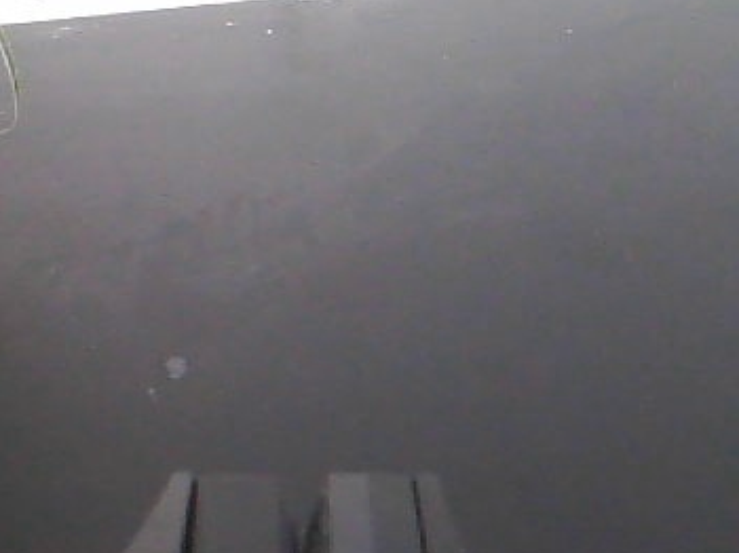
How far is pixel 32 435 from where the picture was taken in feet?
1.191

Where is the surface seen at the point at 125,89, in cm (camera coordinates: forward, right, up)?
(65.8, -15.5, 11.9)

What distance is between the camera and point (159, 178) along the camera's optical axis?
545mm

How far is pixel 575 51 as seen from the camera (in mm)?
654

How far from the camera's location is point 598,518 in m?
0.310

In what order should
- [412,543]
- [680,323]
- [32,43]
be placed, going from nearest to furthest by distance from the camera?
[412,543]
[680,323]
[32,43]

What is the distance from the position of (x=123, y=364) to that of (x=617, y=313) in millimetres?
190

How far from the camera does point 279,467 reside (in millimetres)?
339

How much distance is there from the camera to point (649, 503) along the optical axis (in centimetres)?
31.4

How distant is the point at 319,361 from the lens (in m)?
0.389

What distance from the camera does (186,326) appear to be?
1.373ft

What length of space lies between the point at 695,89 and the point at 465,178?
6.27 inches

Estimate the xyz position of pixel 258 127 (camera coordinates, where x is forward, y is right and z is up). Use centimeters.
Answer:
(59.3, -6.3, 8.5)

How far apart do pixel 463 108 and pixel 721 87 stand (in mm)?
140

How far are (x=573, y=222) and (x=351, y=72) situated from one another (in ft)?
0.774

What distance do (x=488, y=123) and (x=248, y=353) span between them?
0.235 metres

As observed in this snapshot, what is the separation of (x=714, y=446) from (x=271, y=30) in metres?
0.488

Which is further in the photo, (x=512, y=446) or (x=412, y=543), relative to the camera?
(x=512, y=446)

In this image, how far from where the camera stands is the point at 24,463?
1.149 feet

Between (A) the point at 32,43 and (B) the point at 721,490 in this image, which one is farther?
(A) the point at 32,43

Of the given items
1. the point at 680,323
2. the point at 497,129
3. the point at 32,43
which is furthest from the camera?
the point at 32,43

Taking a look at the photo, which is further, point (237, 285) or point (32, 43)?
point (32, 43)

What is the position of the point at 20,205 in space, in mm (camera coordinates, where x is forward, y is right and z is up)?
(526, -179, 36)
